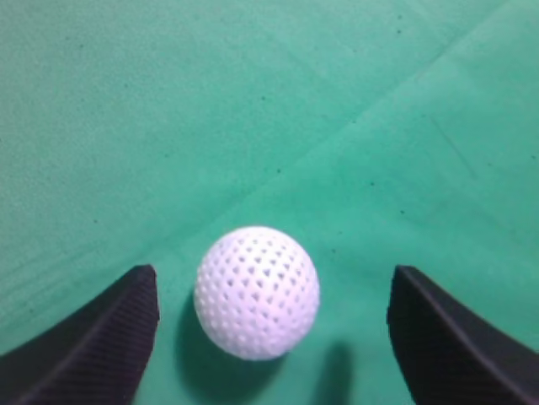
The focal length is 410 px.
Before grasping the ball, what lateral and vertical alignment move is needed (centimetres)?
Answer:
0.6 cm to the left and 0.2 cm up
